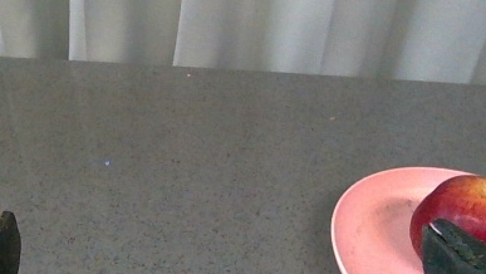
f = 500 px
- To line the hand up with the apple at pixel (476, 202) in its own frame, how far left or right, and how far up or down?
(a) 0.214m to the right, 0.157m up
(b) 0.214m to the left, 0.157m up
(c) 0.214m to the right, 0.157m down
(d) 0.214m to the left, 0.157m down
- (c) 0.214m to the right, 0.157m down
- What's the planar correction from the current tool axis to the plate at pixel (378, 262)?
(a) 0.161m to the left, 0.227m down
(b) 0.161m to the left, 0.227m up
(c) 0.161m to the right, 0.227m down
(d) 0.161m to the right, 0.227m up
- (c) 0.161m to the right, 0.227m down
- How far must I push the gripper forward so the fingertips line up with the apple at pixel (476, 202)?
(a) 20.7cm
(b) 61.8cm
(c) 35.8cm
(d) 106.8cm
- (a) 20.7cm
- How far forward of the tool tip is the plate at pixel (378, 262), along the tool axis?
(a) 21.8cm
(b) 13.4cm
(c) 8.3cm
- (a) 21.8cm
